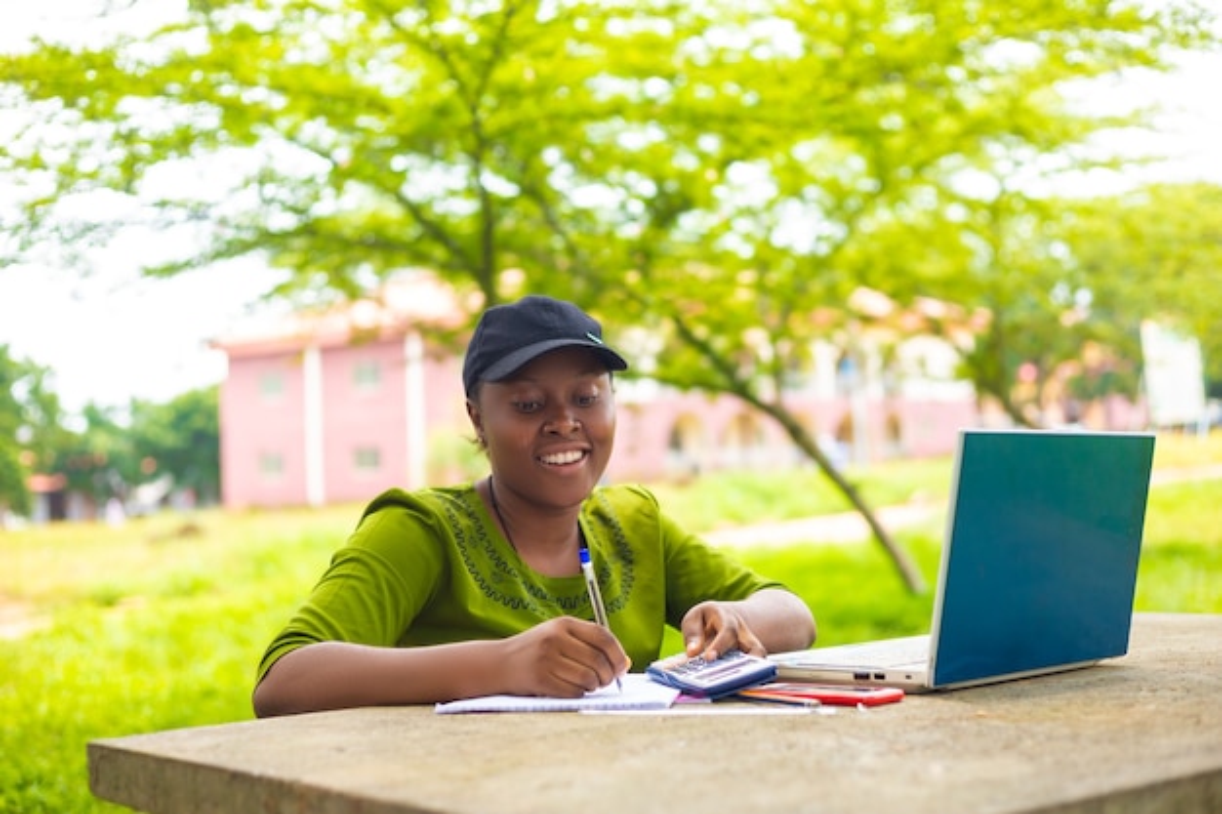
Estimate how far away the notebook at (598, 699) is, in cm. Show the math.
Opposite edges: (436, 704), (678, 696)
True size ~ 28.4 cm
Apparent size = sqrt((678 - 436)**2 + (704 - 696)**2) = 242 px
Focal length ~ 1420 px
Distance = focal length * true size / apparent size = 1420 * 28.4 / 242 = 166.6 cm
